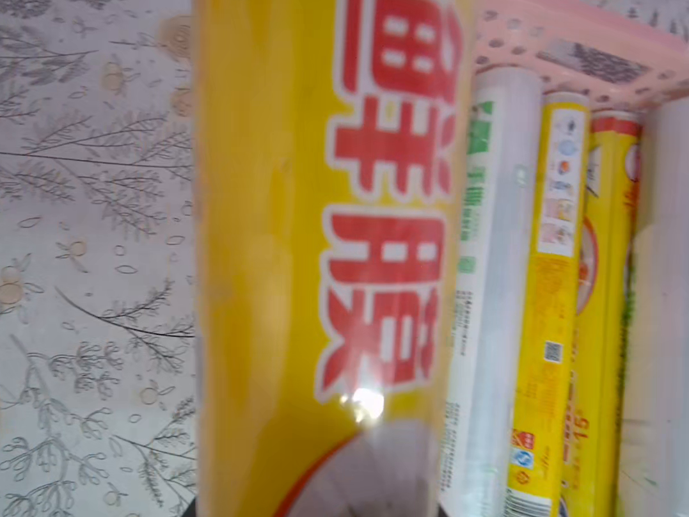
[request] Figure out whether point [77, 48] or point [560, 107] is nearer the camera.
[reply] point [77, 48]
[request] does point [185, 469] sit closer to the lens than point [386, 328] does
Return a boolean.
[reply] false
[request] Please report the distance between the lens and point [467, 257]. In mm, please. No need to be exact.
[reply] 258
